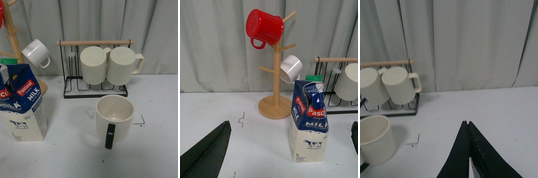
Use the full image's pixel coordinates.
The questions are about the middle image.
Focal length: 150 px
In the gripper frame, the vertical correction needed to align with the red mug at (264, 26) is 2.8 cm up.
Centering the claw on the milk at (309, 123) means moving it 5.5 cm to the right and 11.6 cm down.
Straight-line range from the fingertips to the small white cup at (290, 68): 36.4 cm.
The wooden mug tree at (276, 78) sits 35.5 cm from the gripper's fingertips.
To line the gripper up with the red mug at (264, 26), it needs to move 3.3 cm to the left.
